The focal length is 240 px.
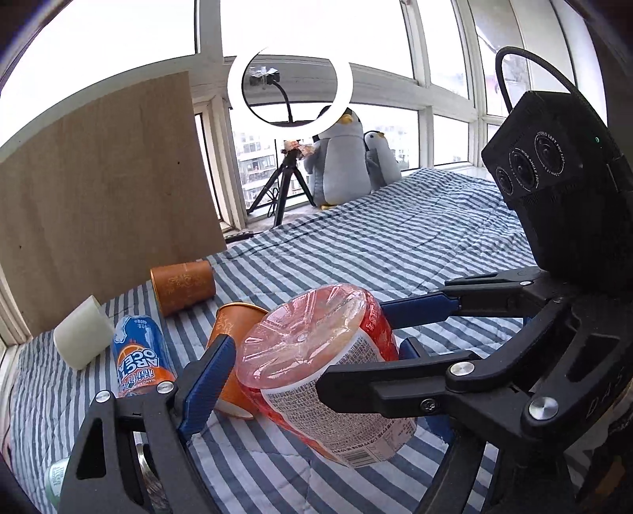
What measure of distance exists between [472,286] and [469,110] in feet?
5.244

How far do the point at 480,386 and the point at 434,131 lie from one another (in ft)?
4.358

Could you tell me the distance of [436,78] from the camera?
827mm

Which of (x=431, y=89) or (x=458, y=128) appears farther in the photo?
(x=458, y=128)

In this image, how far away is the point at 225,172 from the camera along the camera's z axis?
0.504m

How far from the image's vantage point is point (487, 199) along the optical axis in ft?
1.731

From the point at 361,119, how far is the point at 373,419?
0.879 m

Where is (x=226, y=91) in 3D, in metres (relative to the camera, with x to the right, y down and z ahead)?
(-0.202, -0.397, 0.407)

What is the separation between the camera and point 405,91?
0.709 m

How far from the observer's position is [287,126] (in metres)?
0.454

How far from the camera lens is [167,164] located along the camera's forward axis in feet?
1.212

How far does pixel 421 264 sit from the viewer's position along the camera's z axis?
0.348 metres

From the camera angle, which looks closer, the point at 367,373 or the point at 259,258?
the point at 367,373

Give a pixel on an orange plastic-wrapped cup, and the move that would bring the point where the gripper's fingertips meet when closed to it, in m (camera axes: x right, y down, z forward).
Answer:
(296, 349), offset (-0.008, -0.002, -0.035)

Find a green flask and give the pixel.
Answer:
(59,482)

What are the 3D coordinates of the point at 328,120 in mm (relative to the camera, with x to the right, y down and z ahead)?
(23, -311, 438)

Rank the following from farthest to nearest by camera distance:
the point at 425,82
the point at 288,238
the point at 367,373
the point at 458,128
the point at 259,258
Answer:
1. the point at 458,128
2. the point at 425,82
3. the point at 288,238
4. the point at 259,258
5. the point at 367,373

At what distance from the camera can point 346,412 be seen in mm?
71

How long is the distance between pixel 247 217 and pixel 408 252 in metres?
0.414
